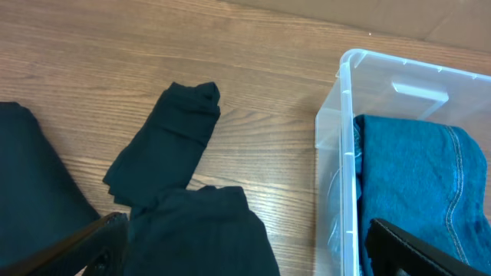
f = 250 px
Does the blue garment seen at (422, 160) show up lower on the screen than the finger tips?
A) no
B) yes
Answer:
A)
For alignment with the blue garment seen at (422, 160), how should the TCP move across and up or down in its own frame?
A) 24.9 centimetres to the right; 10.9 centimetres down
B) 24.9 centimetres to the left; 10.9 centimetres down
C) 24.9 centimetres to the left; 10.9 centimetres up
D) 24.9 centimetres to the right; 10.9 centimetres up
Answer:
A)
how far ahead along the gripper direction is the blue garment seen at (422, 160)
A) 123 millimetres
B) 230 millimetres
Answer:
B)
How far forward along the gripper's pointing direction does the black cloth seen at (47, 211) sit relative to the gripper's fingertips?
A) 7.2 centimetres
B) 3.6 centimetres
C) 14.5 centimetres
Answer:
C)
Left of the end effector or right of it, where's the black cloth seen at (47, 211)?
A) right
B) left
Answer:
B)
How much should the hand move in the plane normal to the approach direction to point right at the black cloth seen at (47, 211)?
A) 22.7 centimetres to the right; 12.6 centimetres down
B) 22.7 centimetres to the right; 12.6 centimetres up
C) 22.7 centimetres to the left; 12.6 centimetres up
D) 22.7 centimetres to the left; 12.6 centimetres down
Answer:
D)
